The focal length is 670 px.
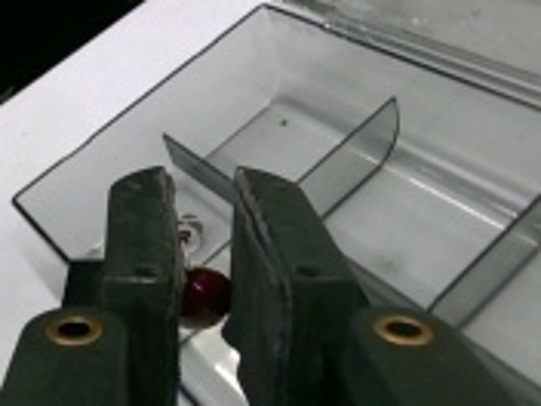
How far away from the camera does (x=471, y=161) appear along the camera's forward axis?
0.232 m

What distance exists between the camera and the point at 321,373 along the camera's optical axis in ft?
0.261

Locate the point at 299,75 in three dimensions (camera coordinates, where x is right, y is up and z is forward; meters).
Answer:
(0.010, 0.051, 0.269)

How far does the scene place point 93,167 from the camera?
233 millimetres

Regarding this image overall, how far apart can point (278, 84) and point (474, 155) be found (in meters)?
0.087

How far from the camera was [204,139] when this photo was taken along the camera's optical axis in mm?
267

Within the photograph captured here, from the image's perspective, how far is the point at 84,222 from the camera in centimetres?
24.2

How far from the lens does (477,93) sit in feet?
0.683

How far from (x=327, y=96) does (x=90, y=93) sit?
12.4 cm

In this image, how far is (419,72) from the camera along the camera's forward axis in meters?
0.221

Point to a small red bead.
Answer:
[201, 293]

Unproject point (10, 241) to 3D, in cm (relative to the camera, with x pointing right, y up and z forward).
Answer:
(-11.0, -1.6, 26.8)

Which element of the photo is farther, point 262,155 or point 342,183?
point 262,155

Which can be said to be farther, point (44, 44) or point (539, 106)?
point (44, 44)

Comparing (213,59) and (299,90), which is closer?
(213,59)

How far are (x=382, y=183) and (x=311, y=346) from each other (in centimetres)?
17.0

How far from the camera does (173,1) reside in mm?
358

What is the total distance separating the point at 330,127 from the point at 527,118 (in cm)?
8.1
